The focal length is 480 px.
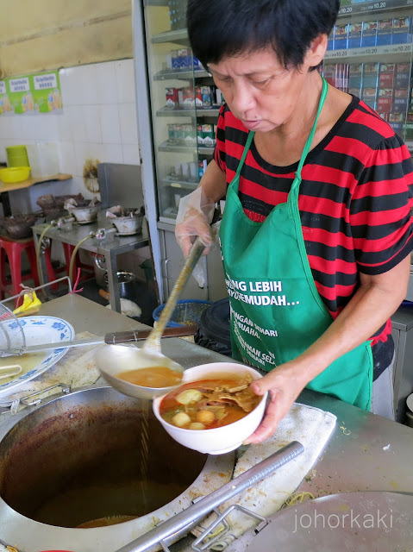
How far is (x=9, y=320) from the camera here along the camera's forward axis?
1354 millimetres

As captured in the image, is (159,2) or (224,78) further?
(159,2)

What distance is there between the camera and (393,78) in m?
2.38

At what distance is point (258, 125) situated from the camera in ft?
3.15

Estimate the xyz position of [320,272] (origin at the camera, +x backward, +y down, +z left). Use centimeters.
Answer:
(-106, -1, -25)

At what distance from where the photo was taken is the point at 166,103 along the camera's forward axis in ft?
10.7

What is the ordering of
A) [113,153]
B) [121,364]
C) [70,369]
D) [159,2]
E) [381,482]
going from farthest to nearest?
[113,153]
[159,2]
[70,369]
[121,364]
[381,482]

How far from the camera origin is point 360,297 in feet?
3.34

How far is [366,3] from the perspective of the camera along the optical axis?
2.33 metres

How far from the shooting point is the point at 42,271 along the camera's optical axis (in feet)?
12.6

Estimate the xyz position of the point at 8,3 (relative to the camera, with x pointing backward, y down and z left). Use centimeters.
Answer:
(-453, -258, 188)

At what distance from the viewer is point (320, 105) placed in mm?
1039

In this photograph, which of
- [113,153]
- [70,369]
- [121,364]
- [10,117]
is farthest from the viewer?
[10,117]

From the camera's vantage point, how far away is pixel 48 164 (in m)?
4.64

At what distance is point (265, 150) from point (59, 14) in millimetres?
3671

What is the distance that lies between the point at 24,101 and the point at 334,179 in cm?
450

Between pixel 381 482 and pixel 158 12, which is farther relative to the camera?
pixel 158 12

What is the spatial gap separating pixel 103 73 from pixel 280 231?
10.5 ft

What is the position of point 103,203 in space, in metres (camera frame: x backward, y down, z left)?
(-4.08, -0.62, 0.88)

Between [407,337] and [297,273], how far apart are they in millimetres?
1345

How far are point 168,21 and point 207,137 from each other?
0.77 m

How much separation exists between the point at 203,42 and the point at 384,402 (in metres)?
1.01

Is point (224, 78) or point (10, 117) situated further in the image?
point (10, 117)
